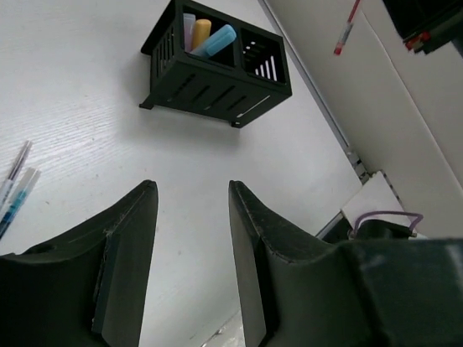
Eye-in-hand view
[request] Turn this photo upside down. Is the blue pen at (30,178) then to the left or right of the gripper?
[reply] right
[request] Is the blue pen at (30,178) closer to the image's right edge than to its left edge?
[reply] no
